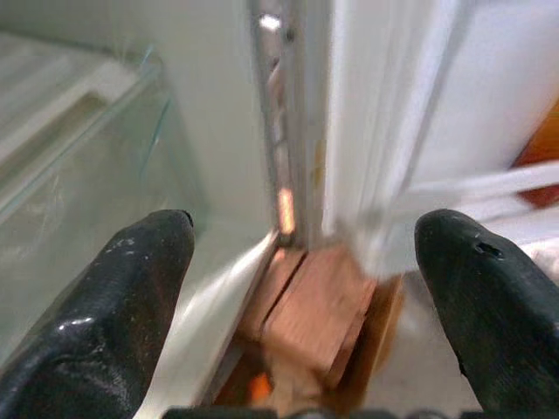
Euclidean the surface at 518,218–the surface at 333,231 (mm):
186
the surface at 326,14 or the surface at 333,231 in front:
surface at 326,14
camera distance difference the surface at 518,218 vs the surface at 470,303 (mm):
276
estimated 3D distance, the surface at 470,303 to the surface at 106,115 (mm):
252
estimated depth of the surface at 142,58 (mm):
264
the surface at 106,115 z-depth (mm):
248
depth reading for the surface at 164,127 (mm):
318
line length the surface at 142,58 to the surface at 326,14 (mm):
138
